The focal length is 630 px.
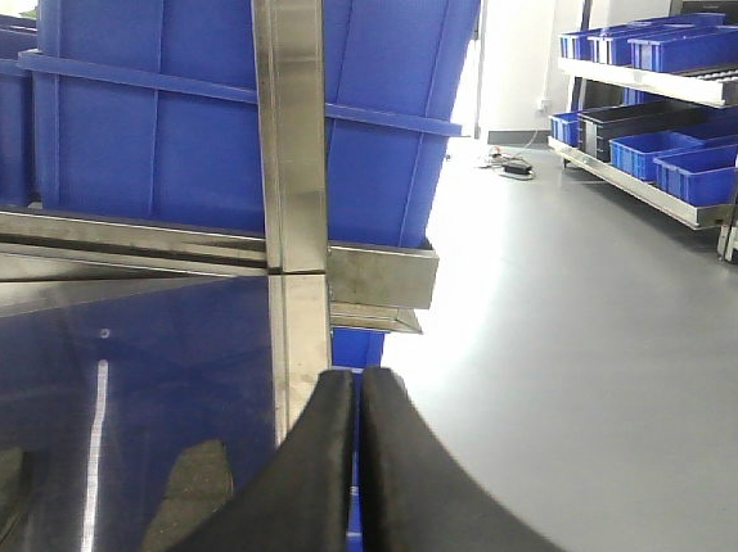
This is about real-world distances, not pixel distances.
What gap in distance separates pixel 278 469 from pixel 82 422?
376 mm

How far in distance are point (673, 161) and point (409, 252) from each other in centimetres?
298.0

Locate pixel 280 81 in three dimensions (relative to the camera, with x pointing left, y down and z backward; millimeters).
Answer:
(82, -181, -588)

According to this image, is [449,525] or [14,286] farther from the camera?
[14,286]

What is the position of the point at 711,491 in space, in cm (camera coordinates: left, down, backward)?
(-83.7, 52.7, -161.2)

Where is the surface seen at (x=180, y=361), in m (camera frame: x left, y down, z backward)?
(0.143, 0.065, -0.487)

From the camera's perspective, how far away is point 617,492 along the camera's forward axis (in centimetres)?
160.9

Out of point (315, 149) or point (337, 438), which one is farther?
point (315, 149)

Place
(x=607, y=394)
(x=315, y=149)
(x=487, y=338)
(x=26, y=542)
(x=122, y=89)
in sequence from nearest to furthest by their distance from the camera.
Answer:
(x=26, y=542), (x=315, y=149), (x=122, y=89), (x=607, y=394), (x=487, y=338)

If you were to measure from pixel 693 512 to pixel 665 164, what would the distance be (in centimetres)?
215.1

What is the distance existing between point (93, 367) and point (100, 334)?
0.196ft

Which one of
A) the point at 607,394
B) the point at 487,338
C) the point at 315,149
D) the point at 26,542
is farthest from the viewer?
the point at 487,338

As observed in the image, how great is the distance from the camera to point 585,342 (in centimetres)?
230.2

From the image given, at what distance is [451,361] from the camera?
7.137 feet

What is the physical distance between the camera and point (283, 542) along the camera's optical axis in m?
0.067

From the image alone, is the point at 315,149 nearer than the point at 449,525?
No

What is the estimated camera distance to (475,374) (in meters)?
2.108

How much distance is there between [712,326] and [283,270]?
2.216 m

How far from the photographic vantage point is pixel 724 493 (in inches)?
63.11

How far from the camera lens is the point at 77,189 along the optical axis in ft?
2.305

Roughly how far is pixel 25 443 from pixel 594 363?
6.646 feet

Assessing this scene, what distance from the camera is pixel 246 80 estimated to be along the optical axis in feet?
2.205

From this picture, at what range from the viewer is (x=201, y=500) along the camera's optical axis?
0.334 m
